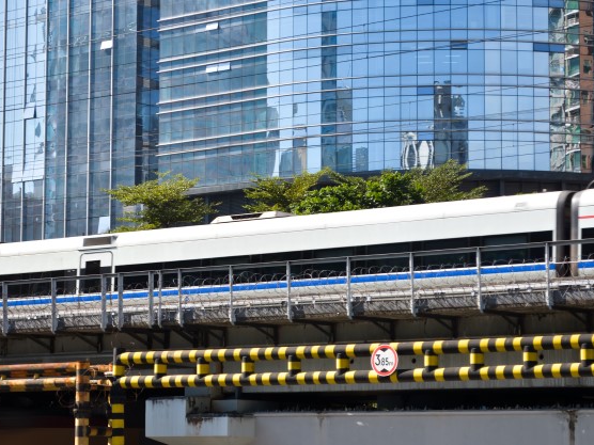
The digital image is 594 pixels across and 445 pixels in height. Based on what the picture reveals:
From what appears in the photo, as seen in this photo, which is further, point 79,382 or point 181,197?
point 181,197

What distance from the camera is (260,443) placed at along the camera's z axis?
30.8 m

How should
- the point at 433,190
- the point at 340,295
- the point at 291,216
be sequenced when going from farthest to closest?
1. the point at 433,190
2. the point at 291,216
3. the point at 340,295

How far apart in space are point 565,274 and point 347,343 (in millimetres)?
5591

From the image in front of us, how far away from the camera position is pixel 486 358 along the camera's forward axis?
94.0 feet

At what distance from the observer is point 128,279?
41064 millimetres

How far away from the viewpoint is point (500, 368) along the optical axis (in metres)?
26.4

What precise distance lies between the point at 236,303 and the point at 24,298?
11.2 meters

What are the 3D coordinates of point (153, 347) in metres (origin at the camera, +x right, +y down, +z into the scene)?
(-3.64, 3.17, 33.44)

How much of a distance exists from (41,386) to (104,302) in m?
2.70

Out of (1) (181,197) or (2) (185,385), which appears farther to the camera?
(1) (181,197)

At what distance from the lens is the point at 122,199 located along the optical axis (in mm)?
76078

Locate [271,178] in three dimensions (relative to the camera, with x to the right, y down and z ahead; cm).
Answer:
(-145, -252, 7619)

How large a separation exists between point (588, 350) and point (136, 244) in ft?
62.5

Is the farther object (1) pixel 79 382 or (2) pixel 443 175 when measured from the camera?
(2) pixel 443 175

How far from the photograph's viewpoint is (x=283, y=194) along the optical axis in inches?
2838

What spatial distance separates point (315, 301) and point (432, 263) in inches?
248

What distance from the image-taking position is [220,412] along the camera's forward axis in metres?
31.6

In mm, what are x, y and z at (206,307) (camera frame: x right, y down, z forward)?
(-2117, 2006, 30969)

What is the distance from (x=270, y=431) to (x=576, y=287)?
848 cm

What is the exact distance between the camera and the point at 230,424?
101 feet

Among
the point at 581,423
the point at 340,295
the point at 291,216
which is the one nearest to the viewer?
the point at 581,423

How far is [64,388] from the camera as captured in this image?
105 feet
